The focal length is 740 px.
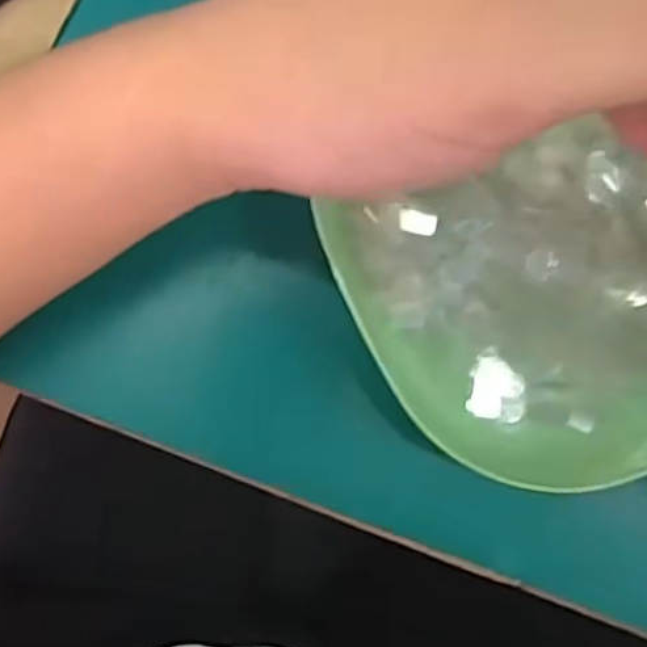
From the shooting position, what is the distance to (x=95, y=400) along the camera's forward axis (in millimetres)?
336

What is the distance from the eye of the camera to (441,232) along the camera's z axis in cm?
24.6

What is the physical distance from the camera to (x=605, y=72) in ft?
0.37

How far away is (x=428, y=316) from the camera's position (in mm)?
243

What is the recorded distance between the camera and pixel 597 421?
0.806ft
